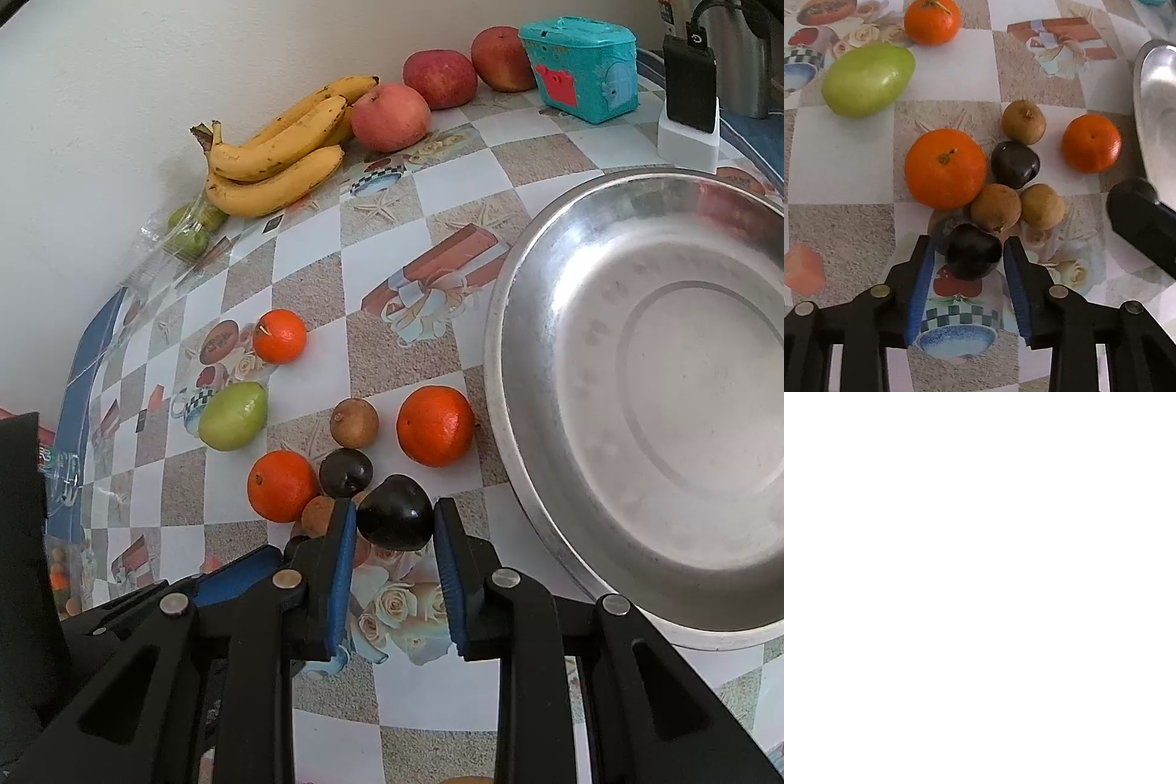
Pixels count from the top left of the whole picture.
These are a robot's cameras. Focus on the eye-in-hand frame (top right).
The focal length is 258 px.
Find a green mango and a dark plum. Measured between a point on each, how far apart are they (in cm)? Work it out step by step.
Green mango: pixel (868, 79), depth ~ 11.5 cm
Dark plum: pixel (973, 252), depth ~ 11.8 cm
Gap in the image plane ~ 9.9 cm
Depth gap = 11.8 - 11.5 = 0.3 cm
Distance = sqrt(gap in the image plane**2 + depth gap**2) = sqrt(9.9**2 + 0.3**2) = 9.9 cm
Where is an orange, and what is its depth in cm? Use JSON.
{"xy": [944, 167], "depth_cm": 11.3}
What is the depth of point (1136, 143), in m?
0.174
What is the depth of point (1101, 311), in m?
0.069
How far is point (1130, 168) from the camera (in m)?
0.168
